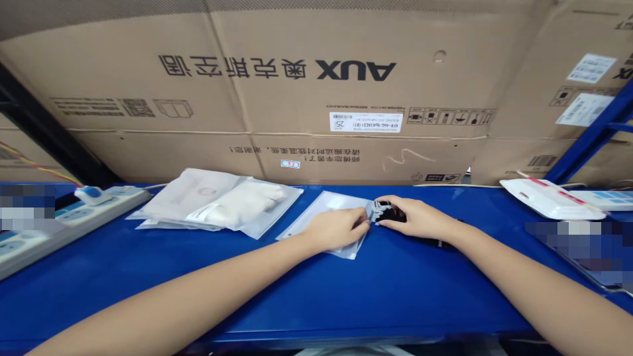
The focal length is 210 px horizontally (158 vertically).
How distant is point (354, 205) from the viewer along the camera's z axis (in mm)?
461

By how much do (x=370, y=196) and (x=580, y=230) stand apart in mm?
540

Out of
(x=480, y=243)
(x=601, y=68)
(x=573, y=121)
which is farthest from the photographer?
(x=573, y=121)

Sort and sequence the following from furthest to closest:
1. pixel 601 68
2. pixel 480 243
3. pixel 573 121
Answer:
pixel 573 121 → pixel 601 68 → pixel 480 243

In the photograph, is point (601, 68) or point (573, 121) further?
point (573, 121)

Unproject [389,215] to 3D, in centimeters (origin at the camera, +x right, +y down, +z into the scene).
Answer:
(13.8, 9.4, 37.5)

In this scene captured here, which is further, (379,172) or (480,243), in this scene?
(379,172)

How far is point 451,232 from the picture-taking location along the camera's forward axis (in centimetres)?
28.0

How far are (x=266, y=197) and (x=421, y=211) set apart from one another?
0.311 metres

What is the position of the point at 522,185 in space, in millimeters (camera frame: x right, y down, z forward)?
(485, 21, 420)

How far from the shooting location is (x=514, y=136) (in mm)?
413

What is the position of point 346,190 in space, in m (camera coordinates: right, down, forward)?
(0.085, 0.046, 0.583)

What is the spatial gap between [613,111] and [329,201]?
2.114ft

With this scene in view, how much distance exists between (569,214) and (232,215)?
65.7 centimetres

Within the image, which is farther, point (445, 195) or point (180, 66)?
point (445, 195)

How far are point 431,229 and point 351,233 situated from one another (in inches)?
5.10

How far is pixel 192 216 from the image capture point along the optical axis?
0.408 m

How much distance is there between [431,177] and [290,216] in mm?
374

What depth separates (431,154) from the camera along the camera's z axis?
45.8 cm

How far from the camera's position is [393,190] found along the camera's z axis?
57.2 centimetres

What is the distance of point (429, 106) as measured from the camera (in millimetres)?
385

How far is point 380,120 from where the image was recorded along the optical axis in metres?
0.422

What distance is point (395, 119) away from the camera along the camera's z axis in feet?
1.360
